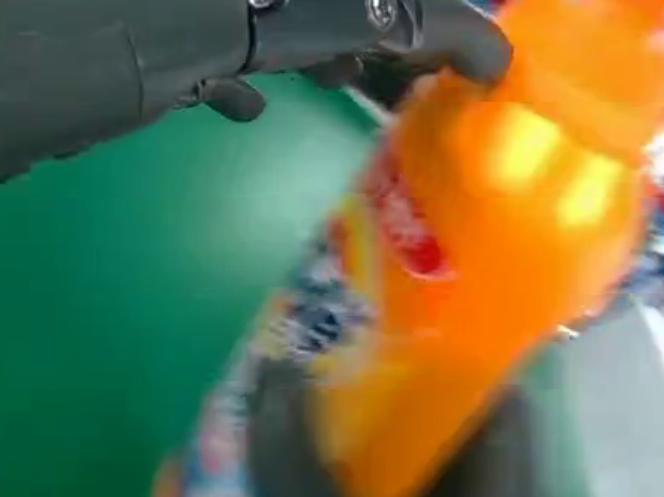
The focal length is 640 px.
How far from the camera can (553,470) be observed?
697mm

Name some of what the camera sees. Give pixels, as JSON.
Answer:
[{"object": "bottle", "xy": [499, 231]}]

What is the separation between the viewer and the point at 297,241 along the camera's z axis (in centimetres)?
59.4

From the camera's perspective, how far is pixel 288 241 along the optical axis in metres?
0.585

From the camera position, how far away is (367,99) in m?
0.947
